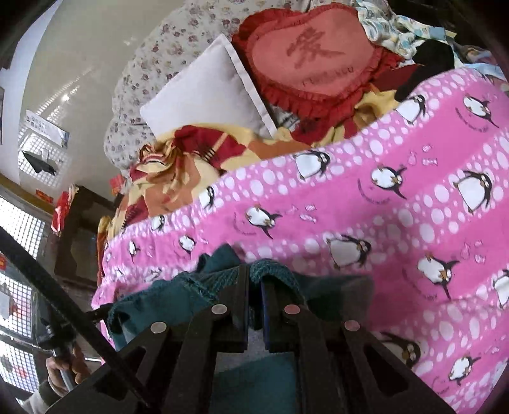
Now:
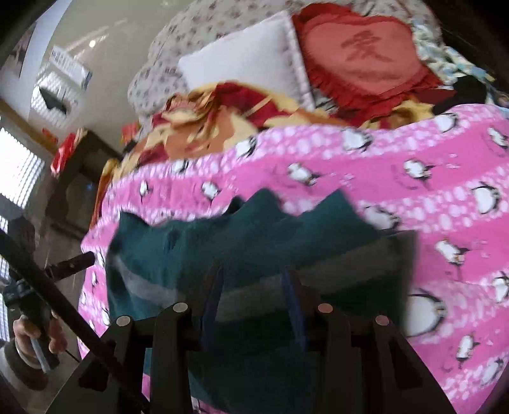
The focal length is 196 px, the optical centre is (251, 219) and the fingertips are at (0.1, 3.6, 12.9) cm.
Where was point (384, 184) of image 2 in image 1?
[350, 206]
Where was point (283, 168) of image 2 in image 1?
[242, 214]
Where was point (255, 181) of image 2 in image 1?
[219, 233]
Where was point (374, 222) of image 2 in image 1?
[341, 256]
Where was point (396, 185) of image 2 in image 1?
[365, 203]
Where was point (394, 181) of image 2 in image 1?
[362, 199]
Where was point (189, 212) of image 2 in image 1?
[173, 268]
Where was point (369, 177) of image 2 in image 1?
[333, 202]
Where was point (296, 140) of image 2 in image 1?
[248, 182]
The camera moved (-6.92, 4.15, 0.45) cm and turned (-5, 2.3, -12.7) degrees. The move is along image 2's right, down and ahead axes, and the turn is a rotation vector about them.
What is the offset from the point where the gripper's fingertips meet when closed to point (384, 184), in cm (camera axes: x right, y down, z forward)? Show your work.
In image 1: (350, 206)
Lens distortion: too large to triangulate
Depth ≈ 23.1 cm
Right of the camera ≈ 19.2 cm
Down from the camera ≈ -5.0 cm
From the fingertips = (right, down, depth) - fingertips = (19.2, -5.0, 23.1) - (0.1, 3.6, 12.9) = (19.1, -8.6, 10.2) cm
Between the fingers? no
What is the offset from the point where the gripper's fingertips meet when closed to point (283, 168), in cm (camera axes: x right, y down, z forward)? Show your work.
In image 1: (242, 214)
Lens distortion: small
Without the rotation = (242, 214) rotated by (5, -2.3, 12.7) degrees = (237, 194)
Disparity in x = 237 - 283 = -46 px
Pixels from centre = 237 - 251 = -14 px
Depth = (focal length · move right - pixels from centre · move ahead) / disparity = (196 · (-6.92) - (-14) · 0.45) / (-46) = (-1356.32 - (-6.3)) / (-46) = -1350.02 / (-46) = 29.3 cm
Right of the camera ≈ 5.1 cm
Down from the camera ≈ -7.9 cm
From the fingertips = (right, down, depth) - fingertips = (5.1, -7.9, 29.3) - (0.1, 3.6, 12.9) = (5.0, -11.5, 16.4) cm
Between the fingers? no
